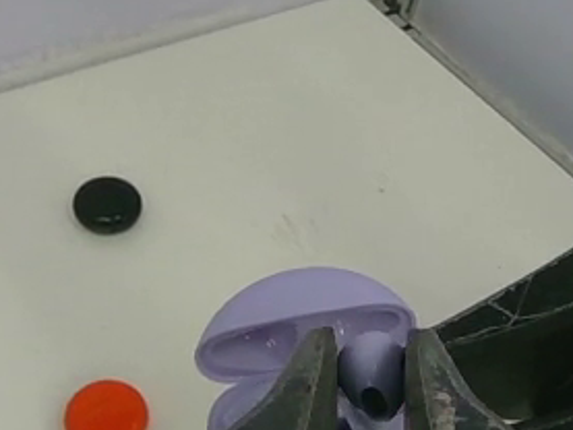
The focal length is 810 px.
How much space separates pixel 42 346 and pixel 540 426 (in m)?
0.436

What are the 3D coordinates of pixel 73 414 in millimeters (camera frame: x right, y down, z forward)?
(-127, 120, 497)

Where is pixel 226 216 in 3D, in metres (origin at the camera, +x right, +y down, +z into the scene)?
(-0.046, 0.001, 0.644)

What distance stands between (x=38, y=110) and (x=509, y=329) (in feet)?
1.891

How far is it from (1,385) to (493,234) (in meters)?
0.398

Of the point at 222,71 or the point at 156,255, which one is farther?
the point at 222,71

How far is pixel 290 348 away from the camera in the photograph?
0.175m

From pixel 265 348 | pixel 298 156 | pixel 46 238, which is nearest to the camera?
pixel 265 348

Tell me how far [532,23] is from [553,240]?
0.822ft

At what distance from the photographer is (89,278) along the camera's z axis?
0.586 metres

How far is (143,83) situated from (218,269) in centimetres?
21.1

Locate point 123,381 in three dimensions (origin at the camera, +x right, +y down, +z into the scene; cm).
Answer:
(-10.5, 10.8, 53.5)

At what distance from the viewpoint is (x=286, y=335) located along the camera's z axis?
0.172 m

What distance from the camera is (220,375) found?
0.583 feet

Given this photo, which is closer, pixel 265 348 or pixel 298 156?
pixel 265 348

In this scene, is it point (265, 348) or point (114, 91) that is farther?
point (114, 91)

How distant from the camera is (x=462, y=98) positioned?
0.800 m

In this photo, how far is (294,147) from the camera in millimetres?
709

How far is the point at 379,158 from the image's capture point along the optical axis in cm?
71.9

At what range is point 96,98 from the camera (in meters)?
0.709

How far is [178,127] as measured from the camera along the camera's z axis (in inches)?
27.65

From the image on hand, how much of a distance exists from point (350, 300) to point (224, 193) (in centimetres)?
49.8

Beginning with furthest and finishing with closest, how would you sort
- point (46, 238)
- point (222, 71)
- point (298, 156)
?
point (222, 71) > point (298, 156) > point (46, 238)
